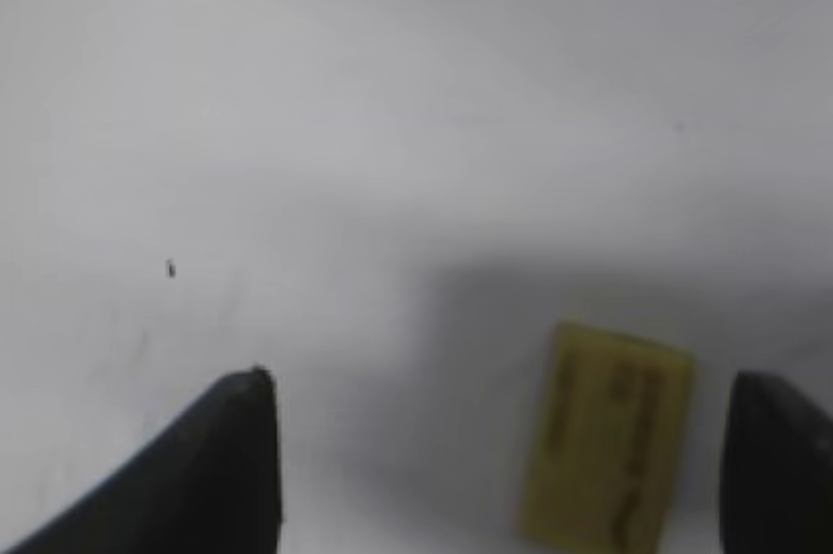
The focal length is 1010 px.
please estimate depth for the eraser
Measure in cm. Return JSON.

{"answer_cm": 15.5}

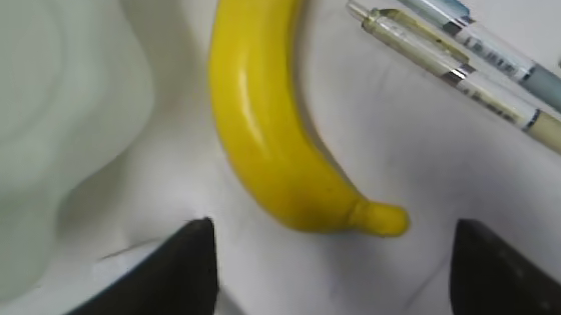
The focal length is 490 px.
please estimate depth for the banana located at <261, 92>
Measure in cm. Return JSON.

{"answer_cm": 19.5}

